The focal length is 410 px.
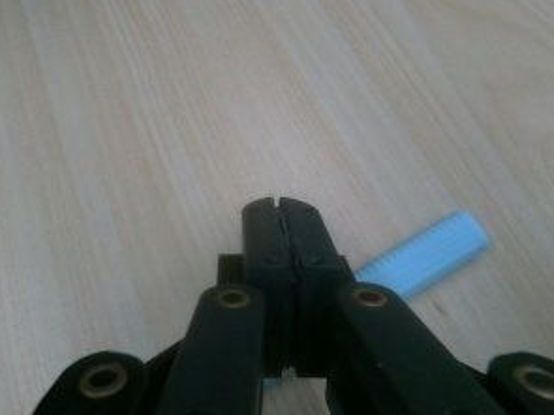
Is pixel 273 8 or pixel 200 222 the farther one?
pixel 273 8

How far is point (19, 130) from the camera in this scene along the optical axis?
127 mm

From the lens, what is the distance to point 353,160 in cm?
12.4

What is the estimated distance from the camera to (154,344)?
104 mm

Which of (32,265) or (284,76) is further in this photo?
(284,76)

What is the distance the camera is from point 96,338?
0.10 m

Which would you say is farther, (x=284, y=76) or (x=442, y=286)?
(x=284, y=76)

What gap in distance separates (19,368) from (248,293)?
0.241ft

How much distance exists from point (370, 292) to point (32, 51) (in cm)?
14.4

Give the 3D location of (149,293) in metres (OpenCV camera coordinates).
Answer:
(-0.035, 0.024, 0.108)

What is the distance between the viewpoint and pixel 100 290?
0.356 feet

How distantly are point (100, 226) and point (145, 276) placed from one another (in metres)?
0.02

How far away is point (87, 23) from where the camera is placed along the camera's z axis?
0.475 ft

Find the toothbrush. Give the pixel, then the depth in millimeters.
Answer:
[427, 252], 112 millimeters

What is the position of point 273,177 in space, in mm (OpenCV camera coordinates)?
(-1, -9, 122)

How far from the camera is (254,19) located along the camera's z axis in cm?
14.5

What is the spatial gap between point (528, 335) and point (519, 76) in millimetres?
80

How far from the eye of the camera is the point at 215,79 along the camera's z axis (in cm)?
13.5
